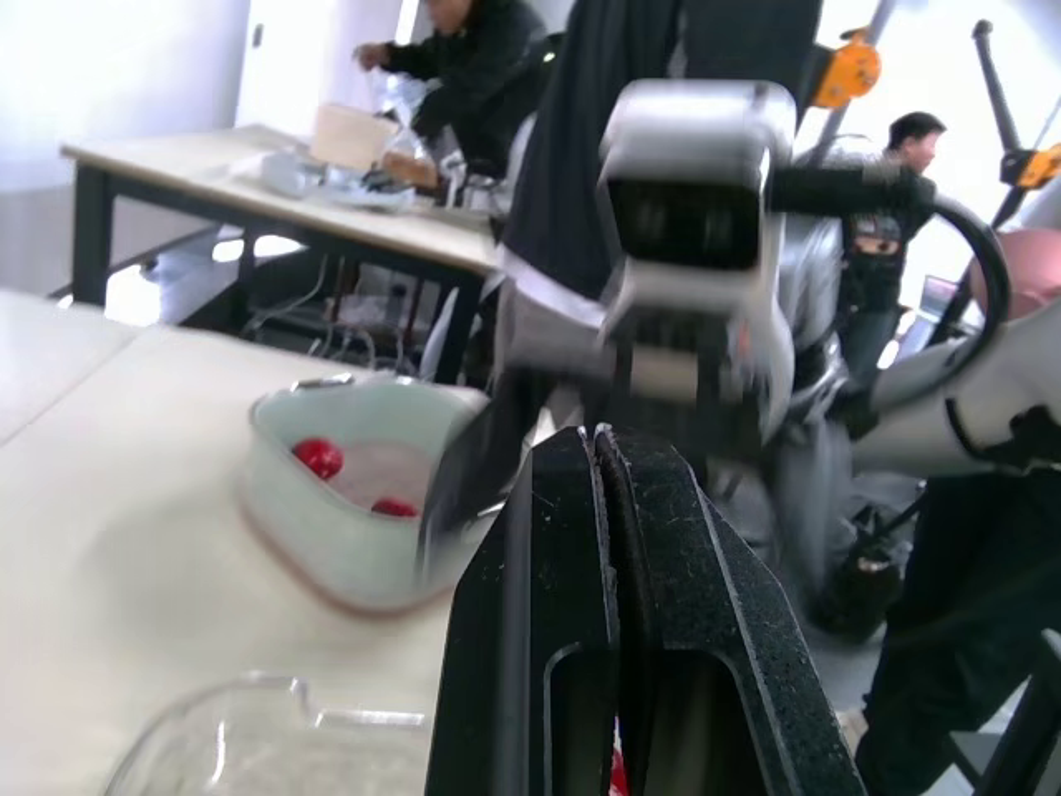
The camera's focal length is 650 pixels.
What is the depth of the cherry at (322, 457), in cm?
41.9
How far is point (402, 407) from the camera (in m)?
0.483
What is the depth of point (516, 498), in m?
0.074
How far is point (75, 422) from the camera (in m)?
0.448
